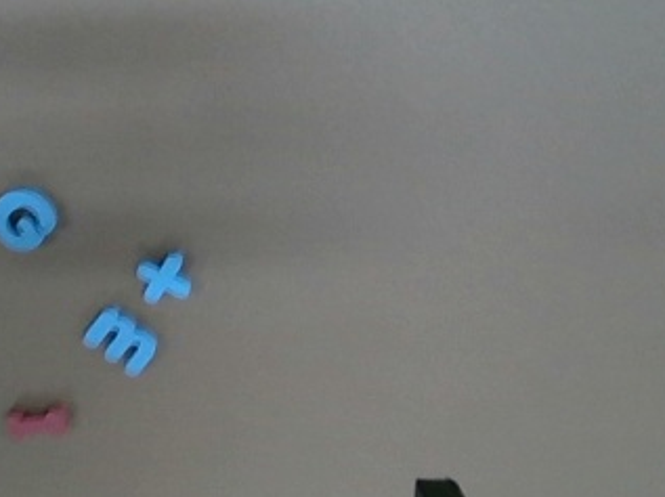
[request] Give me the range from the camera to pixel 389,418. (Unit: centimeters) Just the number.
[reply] 47.4
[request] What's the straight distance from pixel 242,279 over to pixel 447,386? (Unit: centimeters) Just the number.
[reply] 13.2
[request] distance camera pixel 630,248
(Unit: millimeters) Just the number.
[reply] 453
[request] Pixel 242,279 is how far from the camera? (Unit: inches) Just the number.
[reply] 17.1
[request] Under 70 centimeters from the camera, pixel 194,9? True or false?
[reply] true
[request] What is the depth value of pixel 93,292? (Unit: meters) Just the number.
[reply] 0.427
